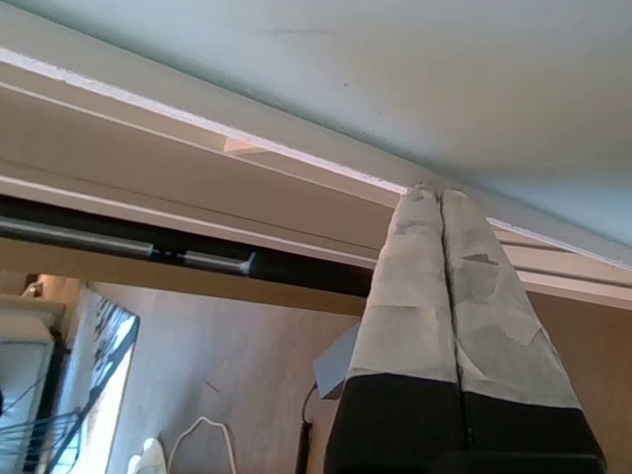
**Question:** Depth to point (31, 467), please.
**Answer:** approx. 3.44 meters

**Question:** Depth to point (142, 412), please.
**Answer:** approx. 2.45 meters

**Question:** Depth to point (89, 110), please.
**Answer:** approx. 0.77 meters

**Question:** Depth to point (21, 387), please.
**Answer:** approx. 3.58 meters

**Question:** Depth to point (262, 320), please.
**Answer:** approx. 1.71 meters

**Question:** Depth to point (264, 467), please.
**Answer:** approx. 1.53 meters

